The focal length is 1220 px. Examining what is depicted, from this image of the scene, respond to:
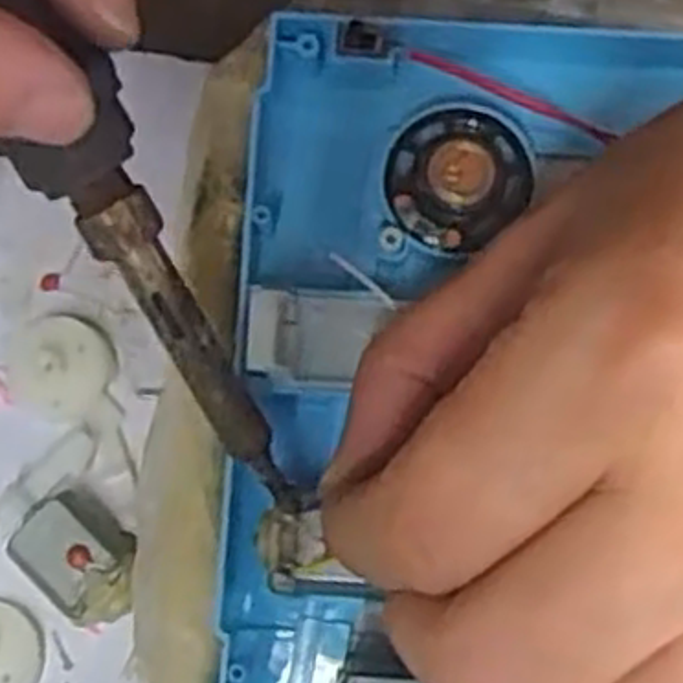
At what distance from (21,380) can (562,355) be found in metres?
0.152

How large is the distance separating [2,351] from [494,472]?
150 mm

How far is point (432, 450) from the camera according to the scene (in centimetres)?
16.9

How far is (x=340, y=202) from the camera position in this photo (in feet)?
0.806

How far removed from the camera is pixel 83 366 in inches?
10.60

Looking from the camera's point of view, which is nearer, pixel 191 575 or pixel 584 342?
pixel 584 342

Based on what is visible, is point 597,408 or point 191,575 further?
point 191,575

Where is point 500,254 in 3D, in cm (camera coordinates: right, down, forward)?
(2.6, -1.4, 19.8)

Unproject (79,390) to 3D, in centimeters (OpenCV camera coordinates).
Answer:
(-5.8, 1.1, 27.0)

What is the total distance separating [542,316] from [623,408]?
17 mm

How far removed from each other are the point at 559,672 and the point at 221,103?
137 millimetres

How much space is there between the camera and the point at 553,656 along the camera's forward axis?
0.160 meters

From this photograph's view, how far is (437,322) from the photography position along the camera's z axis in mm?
202

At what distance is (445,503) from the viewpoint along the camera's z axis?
16.6 cm

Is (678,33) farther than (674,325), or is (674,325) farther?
(678,33)

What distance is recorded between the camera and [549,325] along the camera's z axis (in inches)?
6.33

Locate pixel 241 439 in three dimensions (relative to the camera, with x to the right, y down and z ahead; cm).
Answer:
(-1.7, 1.7, 20.9)

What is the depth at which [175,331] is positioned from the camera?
7.97 inches

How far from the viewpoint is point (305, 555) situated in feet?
0.712
